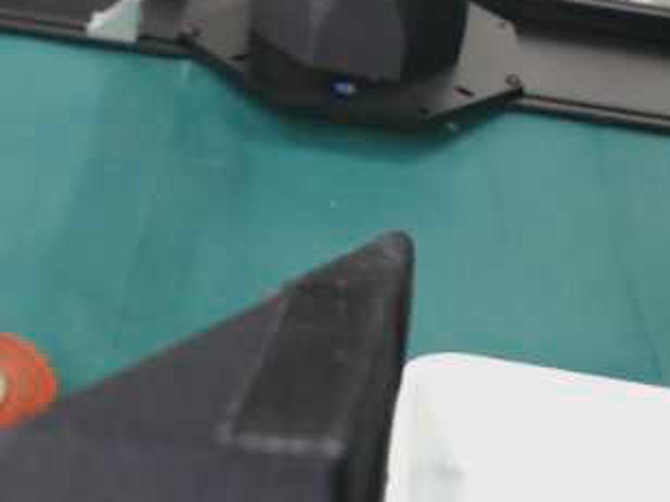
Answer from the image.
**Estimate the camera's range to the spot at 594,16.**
approximately 104.8 cm

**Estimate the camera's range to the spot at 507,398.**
approximately 55.4 cm

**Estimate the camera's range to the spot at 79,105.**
approximately 79.6 cm

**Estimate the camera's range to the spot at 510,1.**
approximately 104.6 cm

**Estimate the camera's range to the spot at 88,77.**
approximately 82.7 cm

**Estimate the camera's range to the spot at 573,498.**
approximately 56.1 cm

